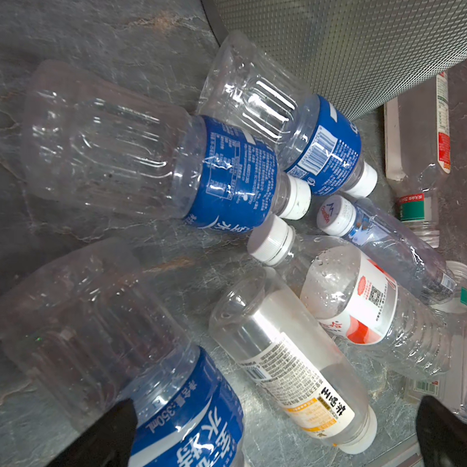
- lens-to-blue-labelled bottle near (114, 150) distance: 5.1 in.
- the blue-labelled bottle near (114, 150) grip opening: 2.3 in.
